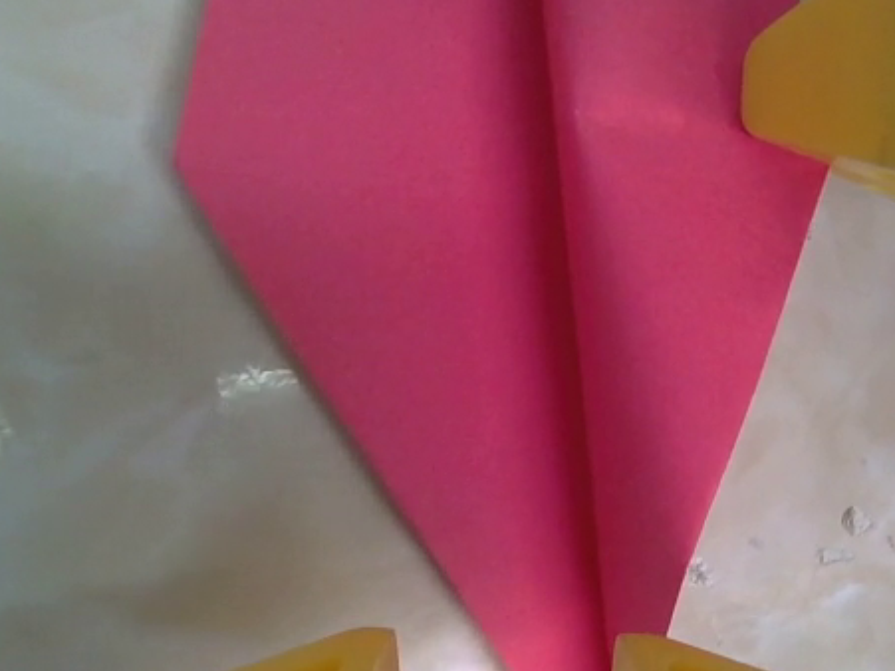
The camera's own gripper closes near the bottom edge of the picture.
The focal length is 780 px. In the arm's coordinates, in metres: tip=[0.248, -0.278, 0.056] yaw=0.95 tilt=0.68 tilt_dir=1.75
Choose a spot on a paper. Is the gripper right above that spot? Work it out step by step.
Paper: pixel (467, 157)
Going straight down, the gripper lands at: (375, 587)
Offset right in the picture ≈ 0.014 m
Offset up in the picture ≈ 0.075 m
Picture right, in the arm's axes = (cos(yaw), sin(yaw)) = (cos(0.95), sin(0.95)) = (0.582, 0.813)
Picture up, in the arm's axes = (-sin(yaw), cos(yaw)) = (-0.813, 0.582)
Move = offset right × picture right + offset up × picture up = 0.014 × (0.582, 0.813) + 0.075 × (-0.813, 0.582) = (-0.053, 0.055) m
Goal = tip + move = (0.248, -0.278) + (-0.053, 0.055) = (0.195, -0.223) m
Length of the move = √((-0.053)² + 0.055²) = 0.076 m
Lined up (within 0.02 m)? 0.076 ≥ 0.02, so no
